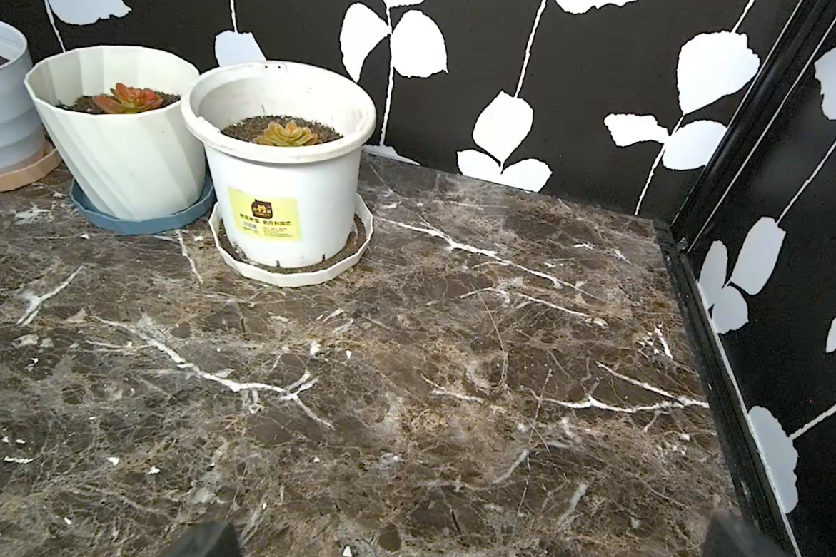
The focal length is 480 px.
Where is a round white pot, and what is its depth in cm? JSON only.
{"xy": [283, 189], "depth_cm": 42.4}
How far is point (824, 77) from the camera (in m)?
0.535
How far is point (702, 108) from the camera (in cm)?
63.8
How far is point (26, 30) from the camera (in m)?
0.650
